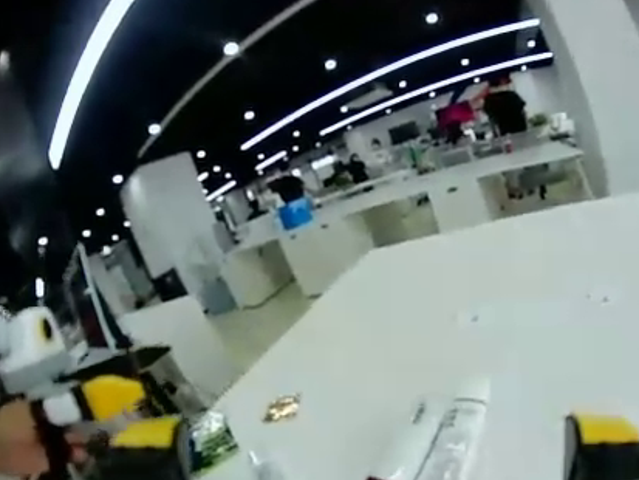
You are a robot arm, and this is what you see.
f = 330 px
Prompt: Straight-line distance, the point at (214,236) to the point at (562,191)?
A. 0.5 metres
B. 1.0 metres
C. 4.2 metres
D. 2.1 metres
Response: C

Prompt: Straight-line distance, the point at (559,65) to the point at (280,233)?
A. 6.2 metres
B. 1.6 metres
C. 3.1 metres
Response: C

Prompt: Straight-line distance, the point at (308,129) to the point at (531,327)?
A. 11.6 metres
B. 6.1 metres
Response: B

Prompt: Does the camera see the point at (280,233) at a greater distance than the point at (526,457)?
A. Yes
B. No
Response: A

